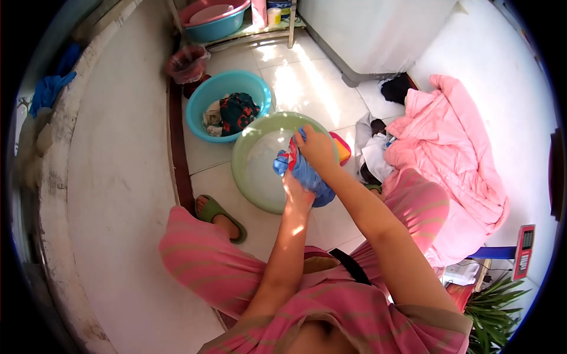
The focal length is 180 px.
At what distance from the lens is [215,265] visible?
0.293m

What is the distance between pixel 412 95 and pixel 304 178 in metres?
0.702

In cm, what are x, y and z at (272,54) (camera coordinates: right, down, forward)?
(-7.1, -73.5, 93.0)

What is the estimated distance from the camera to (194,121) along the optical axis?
0.705 m

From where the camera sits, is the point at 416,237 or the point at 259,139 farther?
the point at 259,139

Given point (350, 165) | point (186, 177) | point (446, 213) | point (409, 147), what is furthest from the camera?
point (350, 165)

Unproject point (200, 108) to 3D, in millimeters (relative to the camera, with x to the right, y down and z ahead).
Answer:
(-395, -312, 750)

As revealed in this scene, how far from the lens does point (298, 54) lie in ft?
3.091

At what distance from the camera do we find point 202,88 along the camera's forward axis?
2.309 feet

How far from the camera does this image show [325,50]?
0.860 metres

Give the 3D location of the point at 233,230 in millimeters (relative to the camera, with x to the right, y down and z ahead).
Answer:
(-195, 216, 660)

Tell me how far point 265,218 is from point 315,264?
370 mm

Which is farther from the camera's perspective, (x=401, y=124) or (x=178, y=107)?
(x=178, y=107)

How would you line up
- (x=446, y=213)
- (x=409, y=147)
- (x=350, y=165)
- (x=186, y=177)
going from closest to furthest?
(x=446, y=213) → (x=409, y=147) → (x=186, y=177) → (x=350, y=165)

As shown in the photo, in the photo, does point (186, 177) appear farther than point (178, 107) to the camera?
No

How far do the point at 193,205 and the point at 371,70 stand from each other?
41.61 inches

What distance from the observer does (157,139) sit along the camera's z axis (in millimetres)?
595

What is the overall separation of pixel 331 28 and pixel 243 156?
32.09 inches

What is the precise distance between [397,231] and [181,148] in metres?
0.865

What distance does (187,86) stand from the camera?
2.746 ft

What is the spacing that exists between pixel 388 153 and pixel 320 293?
0.625m

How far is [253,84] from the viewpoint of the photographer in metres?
0.733

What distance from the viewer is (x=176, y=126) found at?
754mm
